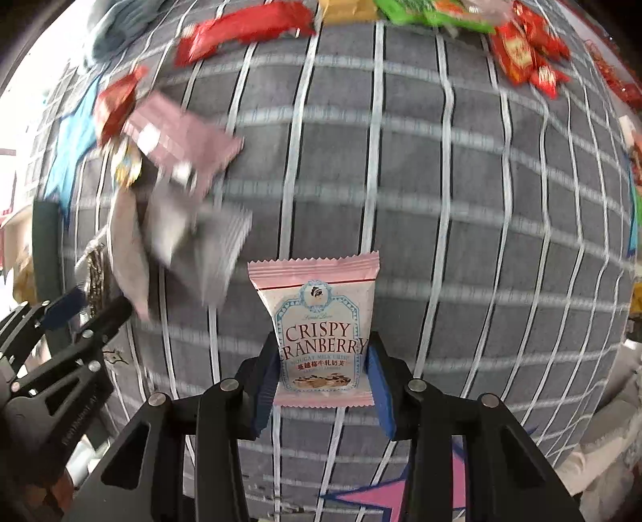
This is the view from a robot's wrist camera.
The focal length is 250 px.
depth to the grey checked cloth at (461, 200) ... 14.9 cm
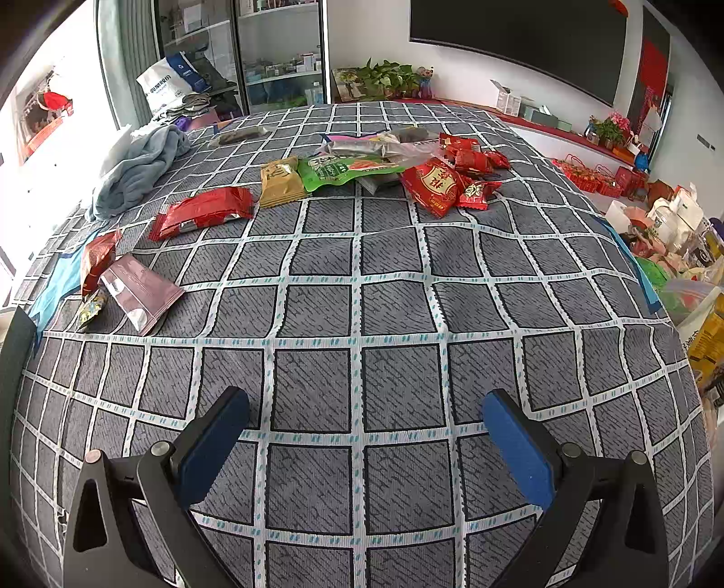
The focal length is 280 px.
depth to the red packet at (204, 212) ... 16.6 cm
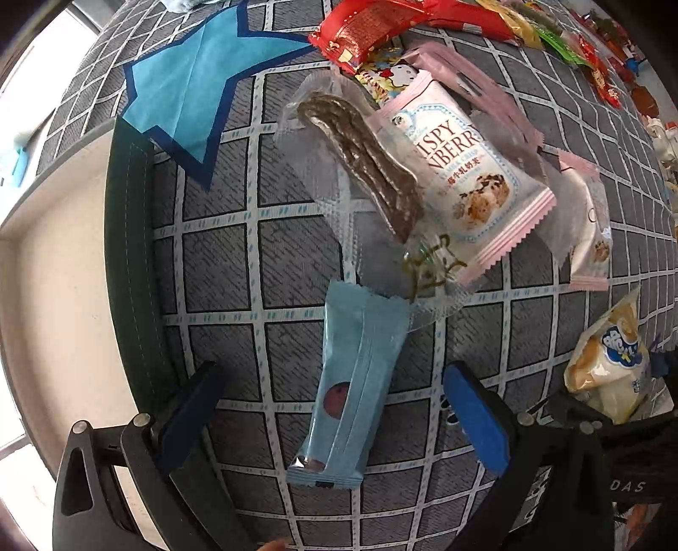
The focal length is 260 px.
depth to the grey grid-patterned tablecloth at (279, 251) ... 10.6 cm
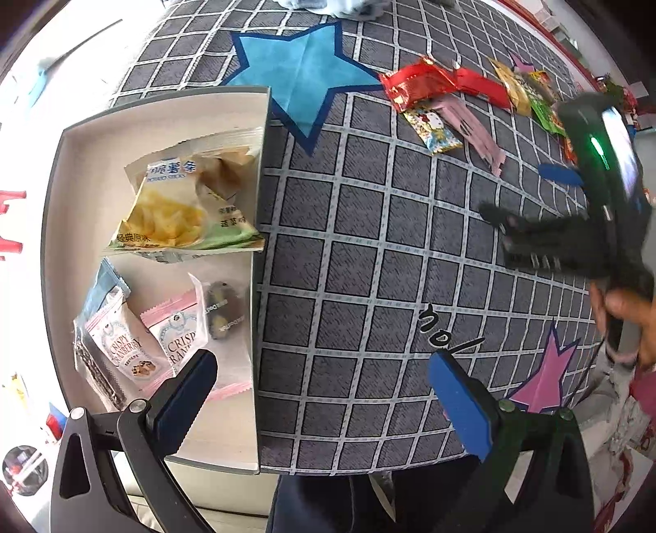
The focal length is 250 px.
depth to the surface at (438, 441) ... 24.7 cm
